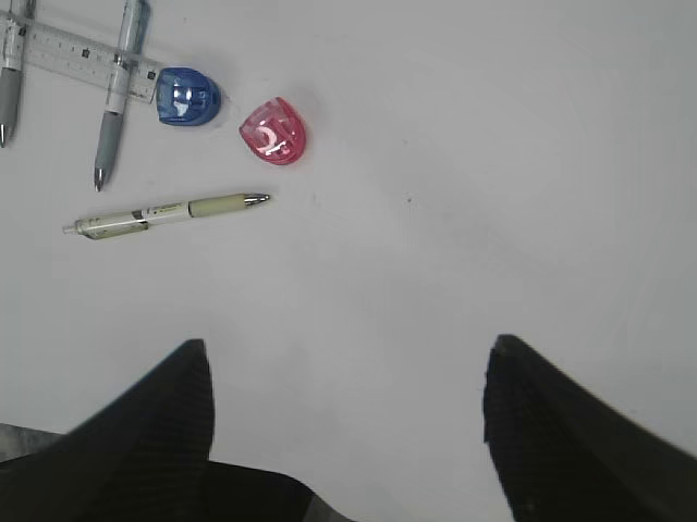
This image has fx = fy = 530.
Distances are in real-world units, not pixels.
range the spot at pixel <379, 372> to the spot at pixel <508, 203>: 14.1 centimetres
camera-to-spot at pixel <377, 331> distance: 36.1 centimetres
the spot at pixel <379, 372> depth value: 36.2 centimetres
the spot at pixel <65, 420> to the spot at pixel <376, 461> straight line: 22.8 centimetres
camera depth of the spot at pixel <499, 303>: 35.0 centimetres
range the spot at pixel <377, 331> to the spot at pixel <175, 223>: 15.9 centimetres
